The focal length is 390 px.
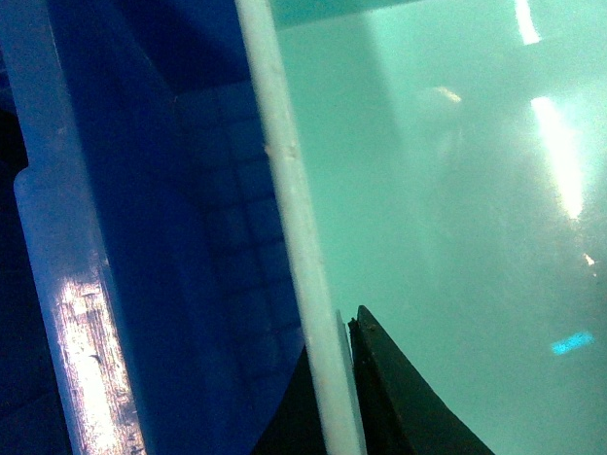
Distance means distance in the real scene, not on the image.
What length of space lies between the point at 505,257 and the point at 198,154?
0.703 feet

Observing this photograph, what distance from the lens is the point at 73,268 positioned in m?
0.12

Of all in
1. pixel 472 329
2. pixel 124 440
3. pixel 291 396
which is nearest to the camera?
pixel 291 396

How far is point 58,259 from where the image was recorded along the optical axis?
0.390 ft

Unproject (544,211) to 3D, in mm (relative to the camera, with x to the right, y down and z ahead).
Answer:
(98, -7, 158)

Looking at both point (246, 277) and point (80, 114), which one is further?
point (246, 277)

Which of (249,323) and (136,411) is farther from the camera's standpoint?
(249,323)

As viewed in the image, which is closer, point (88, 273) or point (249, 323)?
point (88, 273)

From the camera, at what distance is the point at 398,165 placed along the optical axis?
15.7 centimetres

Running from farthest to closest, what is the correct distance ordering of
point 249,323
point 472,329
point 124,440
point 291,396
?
point 249,323 > point 472,329 > point 124,440 > point 291,396

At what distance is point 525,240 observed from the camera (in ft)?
0.52

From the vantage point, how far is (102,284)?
118mm

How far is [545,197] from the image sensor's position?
15.9 centimetres

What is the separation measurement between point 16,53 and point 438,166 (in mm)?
151

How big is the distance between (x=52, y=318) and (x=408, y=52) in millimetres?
159

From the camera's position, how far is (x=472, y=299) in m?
0.15

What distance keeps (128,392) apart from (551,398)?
0.509 ft

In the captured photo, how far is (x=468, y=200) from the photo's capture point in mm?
157

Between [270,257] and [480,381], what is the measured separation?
0.17m

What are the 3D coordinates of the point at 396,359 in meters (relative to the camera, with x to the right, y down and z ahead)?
(0.018, 0.026, 0.077)

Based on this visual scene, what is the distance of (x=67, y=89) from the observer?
0.414 ft

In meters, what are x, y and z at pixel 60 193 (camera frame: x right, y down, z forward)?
(-0.074, -0.010, 0.121)
